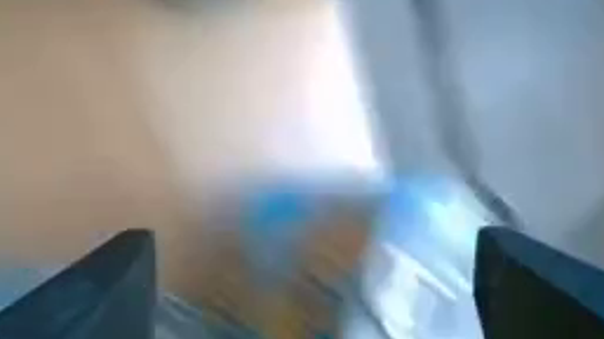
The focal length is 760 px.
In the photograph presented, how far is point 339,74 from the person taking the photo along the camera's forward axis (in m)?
0.262

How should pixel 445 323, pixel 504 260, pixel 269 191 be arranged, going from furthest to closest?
1. pixel 269 191
2. pixel 445 323
3. pixel 504 260

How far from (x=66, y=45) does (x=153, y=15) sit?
0.029m

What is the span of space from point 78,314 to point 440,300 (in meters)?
0.127

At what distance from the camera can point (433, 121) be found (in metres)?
1.866

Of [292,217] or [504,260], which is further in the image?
[292,217]

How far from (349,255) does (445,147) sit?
5.751 feet

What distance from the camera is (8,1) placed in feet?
0.590

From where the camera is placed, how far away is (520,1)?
2.158 metres

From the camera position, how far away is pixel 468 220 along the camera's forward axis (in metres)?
0.199

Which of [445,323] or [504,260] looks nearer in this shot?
[504,260]

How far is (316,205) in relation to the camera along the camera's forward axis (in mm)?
202

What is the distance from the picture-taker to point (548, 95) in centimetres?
226.2

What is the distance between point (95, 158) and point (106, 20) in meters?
0.037

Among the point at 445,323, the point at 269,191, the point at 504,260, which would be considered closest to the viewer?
the point at 504,260

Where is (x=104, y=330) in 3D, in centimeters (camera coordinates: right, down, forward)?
(-2.1, 1.7, 7.9)

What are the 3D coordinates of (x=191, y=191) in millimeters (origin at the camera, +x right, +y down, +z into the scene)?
(-32, 6, 217)

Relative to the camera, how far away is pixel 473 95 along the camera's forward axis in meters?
1.993

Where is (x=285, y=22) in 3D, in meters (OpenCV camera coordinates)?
(-0.006, -0.048, 0.246)

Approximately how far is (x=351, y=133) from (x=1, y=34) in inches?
4.99

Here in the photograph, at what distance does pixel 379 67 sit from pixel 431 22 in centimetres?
23.3

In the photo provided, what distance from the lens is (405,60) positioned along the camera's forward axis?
180.0cm
